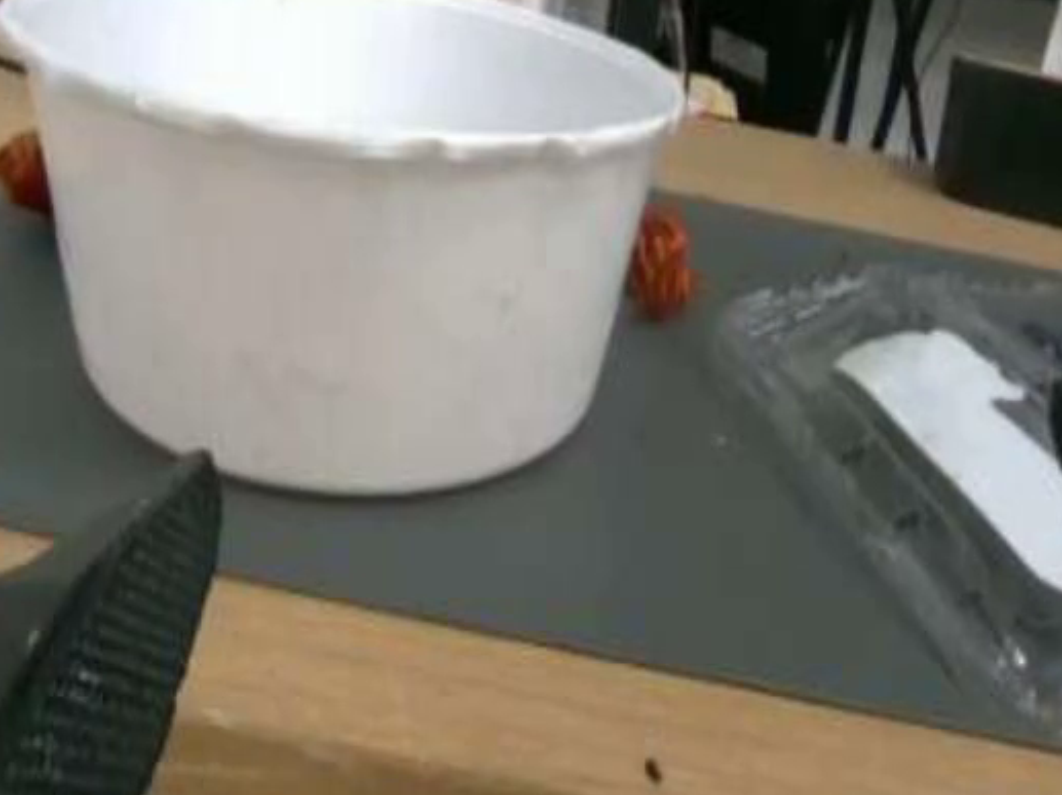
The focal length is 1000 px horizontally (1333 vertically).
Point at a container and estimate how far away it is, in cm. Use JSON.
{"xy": [352, 194], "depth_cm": 25.7}
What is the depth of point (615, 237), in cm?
31.5
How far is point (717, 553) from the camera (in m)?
0.312
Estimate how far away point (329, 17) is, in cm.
43.5
